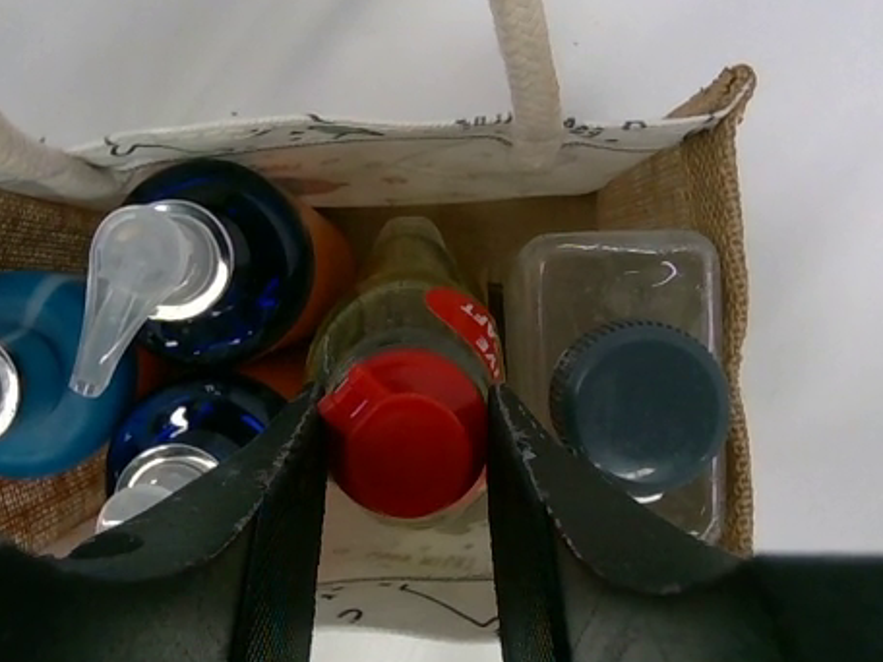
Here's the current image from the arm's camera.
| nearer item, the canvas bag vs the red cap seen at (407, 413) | the red cap |
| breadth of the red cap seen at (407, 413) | 2.6 cm |
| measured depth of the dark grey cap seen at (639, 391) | 15.2 cm |
